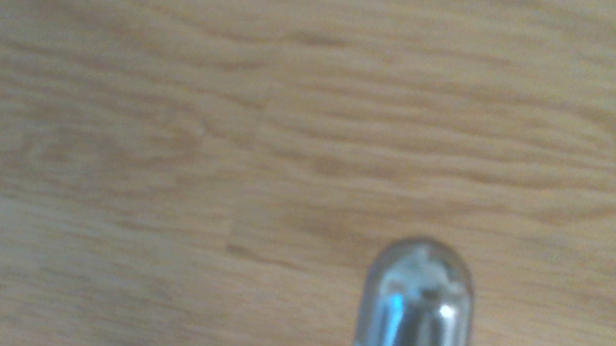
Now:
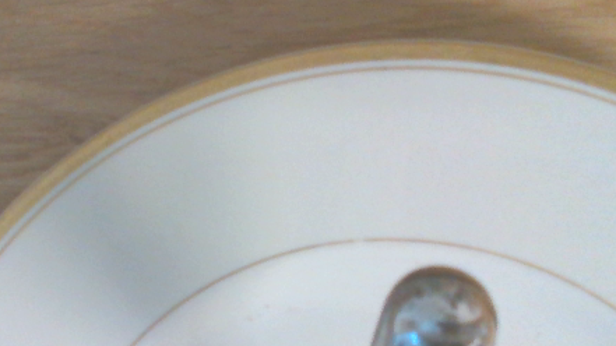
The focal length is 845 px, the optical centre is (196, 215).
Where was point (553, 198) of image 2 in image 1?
out of view
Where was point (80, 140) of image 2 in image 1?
out of view
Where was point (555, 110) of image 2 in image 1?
out of view
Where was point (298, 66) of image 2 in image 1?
out of view
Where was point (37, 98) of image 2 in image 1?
out of view
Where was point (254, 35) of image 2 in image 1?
out of view
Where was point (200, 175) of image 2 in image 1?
out of view
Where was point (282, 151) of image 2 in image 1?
out of view
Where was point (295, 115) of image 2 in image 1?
out of view
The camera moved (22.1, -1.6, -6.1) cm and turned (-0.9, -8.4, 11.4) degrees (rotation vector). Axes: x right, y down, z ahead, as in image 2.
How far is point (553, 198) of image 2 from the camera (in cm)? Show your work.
Same point in image 1: out of view, so can't triangulate
Depth ~ 18.1 cm
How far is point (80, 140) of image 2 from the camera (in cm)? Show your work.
Same point in image 1: out of view, so can't triangulate
Depth ~ 22.1 cm
